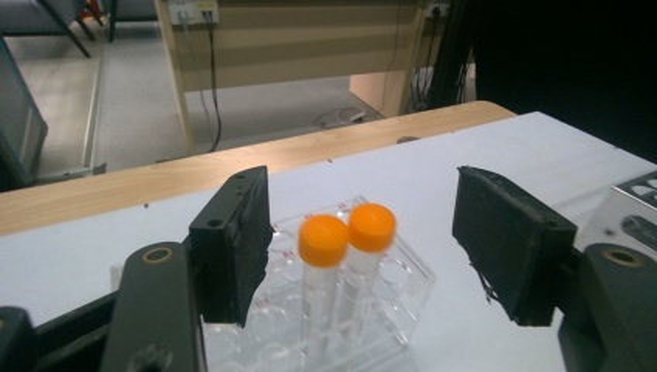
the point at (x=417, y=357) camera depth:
22.0 centimetres
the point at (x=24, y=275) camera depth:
25.0 centimetres
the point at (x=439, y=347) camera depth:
22.6 centimetres
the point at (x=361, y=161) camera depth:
40.4 centimetres
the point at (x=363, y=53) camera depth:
163.1 centimetres
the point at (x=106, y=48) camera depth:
288.2 centimetres
